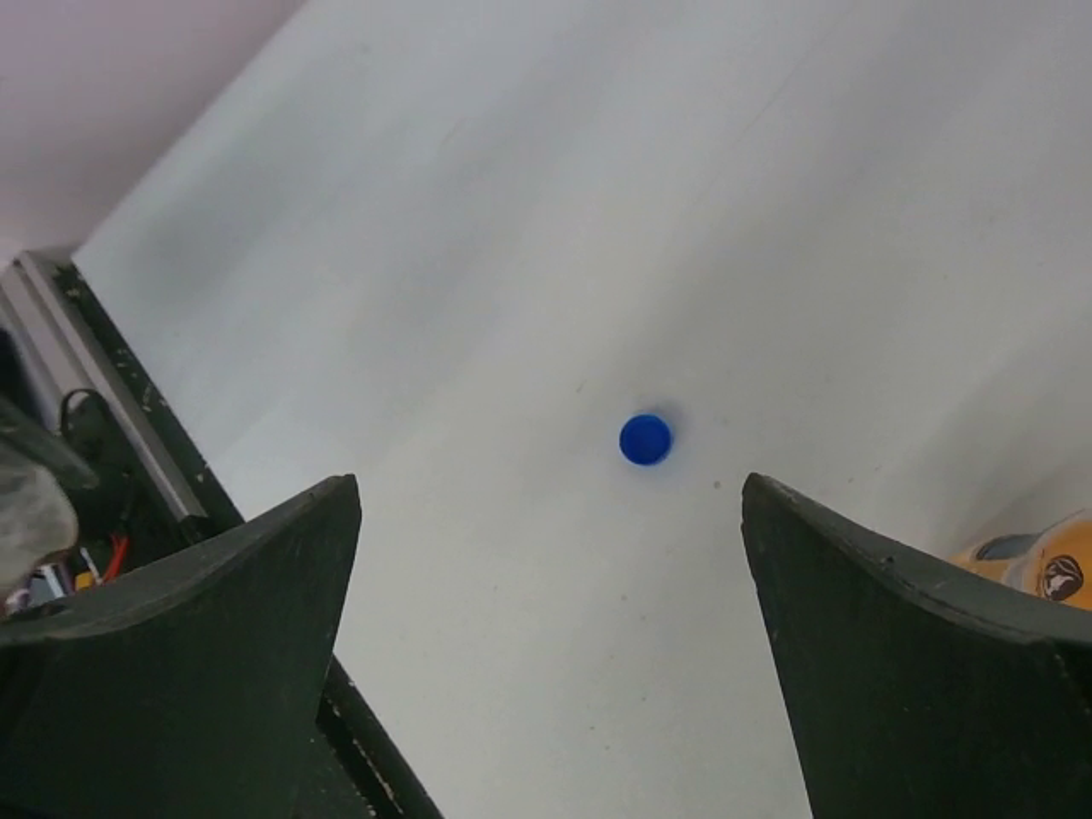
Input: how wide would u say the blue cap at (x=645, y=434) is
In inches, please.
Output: Approx. 1.2 in
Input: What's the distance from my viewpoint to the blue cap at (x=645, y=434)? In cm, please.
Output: Approx. 40.0 cm
